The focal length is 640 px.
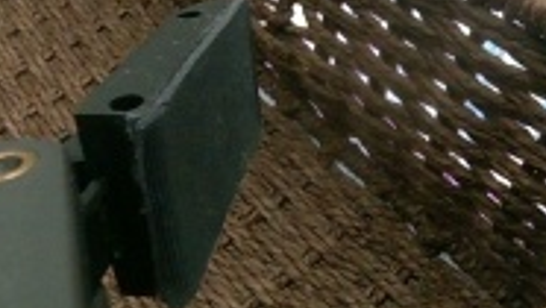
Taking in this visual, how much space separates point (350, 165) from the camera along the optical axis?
24.2 centimetres

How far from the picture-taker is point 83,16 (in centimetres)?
30.9

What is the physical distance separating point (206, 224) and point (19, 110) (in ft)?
0.677

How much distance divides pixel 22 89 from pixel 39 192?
22.5 centimetres

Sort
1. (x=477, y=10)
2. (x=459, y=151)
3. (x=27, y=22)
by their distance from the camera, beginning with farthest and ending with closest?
1. (x=27, y=22)
2. (x=459, y=151)
3. (x=477, y=10)

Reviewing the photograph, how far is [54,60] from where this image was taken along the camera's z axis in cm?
29.4

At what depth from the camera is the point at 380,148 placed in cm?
21.5

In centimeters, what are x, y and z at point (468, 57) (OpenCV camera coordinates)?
(4.9, -2.4, 15.4)

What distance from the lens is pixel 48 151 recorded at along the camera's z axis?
0.275 feet

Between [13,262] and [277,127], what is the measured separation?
194 mm

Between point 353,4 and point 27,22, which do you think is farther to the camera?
point 27,22

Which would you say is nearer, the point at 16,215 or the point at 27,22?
the point at 16,215

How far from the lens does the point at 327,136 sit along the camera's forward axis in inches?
9.81

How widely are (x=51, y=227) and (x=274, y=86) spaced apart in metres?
0.199

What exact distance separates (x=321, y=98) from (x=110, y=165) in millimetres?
150

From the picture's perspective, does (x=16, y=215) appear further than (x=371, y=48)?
No

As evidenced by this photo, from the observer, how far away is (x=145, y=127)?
3.16 inches

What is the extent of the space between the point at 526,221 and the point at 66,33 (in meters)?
0.221

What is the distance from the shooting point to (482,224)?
0.615ft

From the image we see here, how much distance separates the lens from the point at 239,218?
237 mm

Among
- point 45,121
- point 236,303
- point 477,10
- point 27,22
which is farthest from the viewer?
point 27,22

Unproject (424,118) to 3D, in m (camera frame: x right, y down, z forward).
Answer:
(0.044, -0.010, 0.181)

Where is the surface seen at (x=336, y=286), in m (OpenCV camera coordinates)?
(0.022, 0.044, 0.217)
